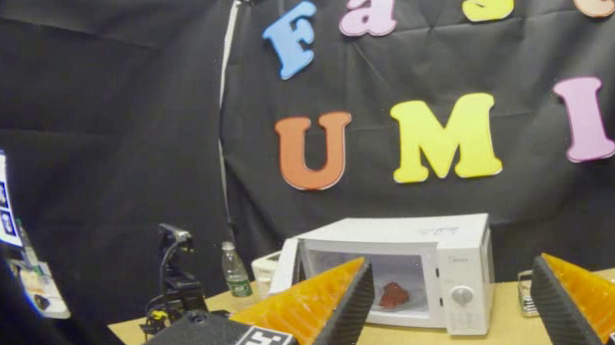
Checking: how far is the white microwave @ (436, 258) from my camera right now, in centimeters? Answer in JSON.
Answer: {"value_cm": 55.5}
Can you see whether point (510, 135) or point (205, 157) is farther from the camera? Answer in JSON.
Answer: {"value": "point (205, 157)"}
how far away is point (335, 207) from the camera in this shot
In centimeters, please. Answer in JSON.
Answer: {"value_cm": 116.5}
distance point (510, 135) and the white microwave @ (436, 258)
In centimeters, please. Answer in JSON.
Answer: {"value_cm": 59.0}
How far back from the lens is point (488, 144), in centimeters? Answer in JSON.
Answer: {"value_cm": 89.3}
